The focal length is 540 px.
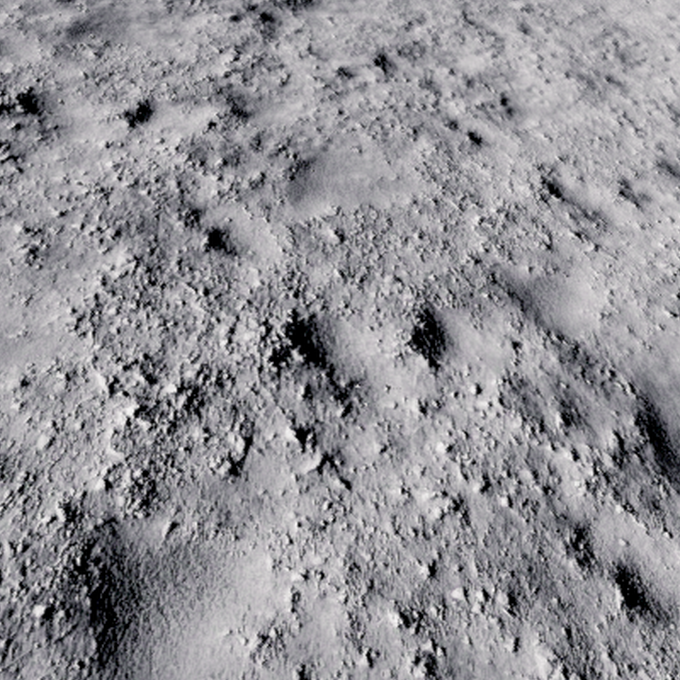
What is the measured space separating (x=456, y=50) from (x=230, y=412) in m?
8.41

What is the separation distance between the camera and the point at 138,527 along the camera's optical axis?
9.82 ft

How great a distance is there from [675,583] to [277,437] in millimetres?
2725

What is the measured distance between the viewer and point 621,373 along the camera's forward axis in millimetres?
4594

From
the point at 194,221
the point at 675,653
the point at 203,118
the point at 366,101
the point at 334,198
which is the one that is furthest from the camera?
the point at 366,101

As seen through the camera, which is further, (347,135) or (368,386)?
(347,135)

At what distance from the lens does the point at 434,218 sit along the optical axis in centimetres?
581

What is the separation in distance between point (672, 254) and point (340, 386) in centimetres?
436

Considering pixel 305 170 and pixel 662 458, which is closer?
pixel 662 458

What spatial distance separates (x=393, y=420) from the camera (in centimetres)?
384

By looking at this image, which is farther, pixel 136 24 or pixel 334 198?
pixel 136 24

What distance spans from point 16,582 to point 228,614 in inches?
43.0

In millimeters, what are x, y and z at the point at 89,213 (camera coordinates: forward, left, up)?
(4834, 2165, 1069)

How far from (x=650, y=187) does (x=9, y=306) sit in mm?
7234

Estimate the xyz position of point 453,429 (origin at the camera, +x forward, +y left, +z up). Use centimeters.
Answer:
(388, -82, -66)

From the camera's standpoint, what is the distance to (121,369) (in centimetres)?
374

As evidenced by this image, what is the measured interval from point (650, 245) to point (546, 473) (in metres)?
3.63

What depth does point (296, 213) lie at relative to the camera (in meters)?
5.39

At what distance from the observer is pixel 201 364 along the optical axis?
3.89 metres

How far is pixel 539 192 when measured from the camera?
6.57 m

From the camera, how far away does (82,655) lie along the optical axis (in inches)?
98.8

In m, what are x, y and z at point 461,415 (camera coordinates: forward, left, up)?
(3.98, -0.90, -0.57)

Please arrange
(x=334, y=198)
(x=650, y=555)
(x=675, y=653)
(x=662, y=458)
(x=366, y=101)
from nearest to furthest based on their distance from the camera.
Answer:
(x=675, y=653) → (x=650, y=555) → (x=662, y=458) → (x=334, y=198) → (x=366, y=101)
